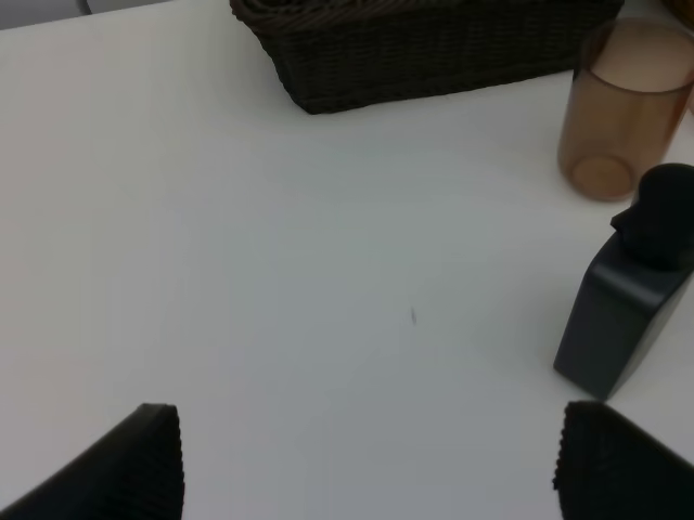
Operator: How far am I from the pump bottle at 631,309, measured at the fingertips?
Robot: around 7.6 inches
